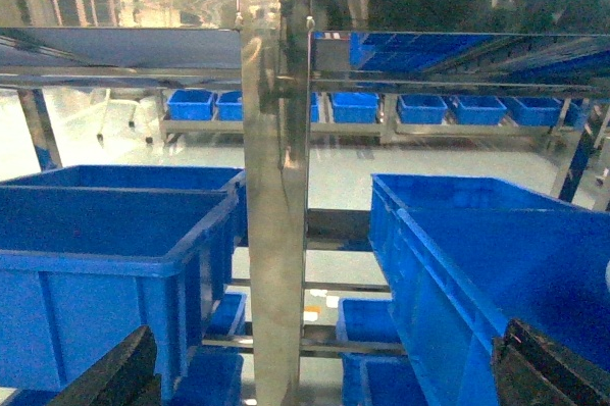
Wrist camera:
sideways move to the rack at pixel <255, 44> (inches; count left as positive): 1.1
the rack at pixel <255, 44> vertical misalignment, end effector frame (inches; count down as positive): -2.1
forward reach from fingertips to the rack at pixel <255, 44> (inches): 6.6
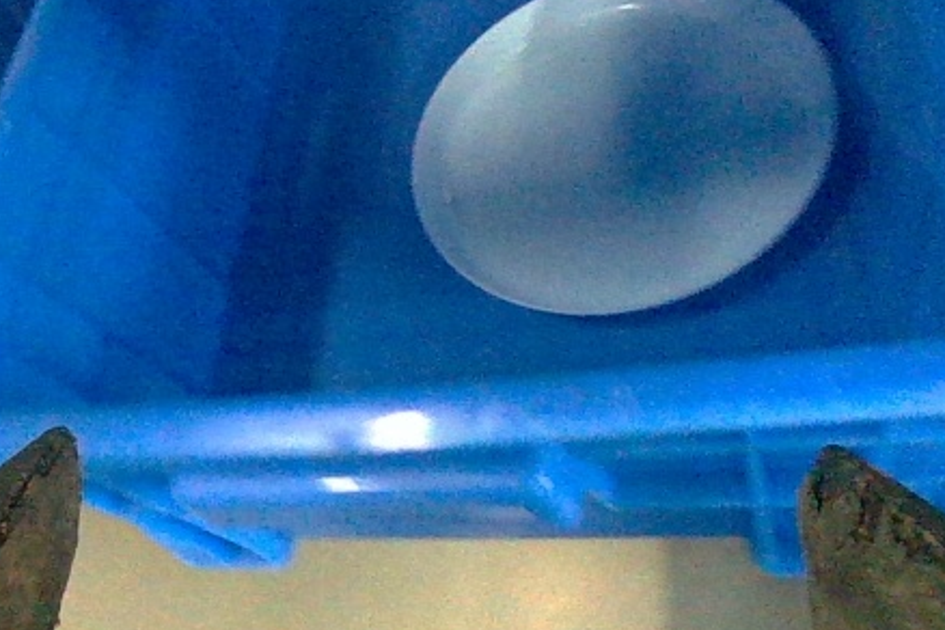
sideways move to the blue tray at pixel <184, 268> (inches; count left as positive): 4.0
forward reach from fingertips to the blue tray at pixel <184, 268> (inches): 11.8
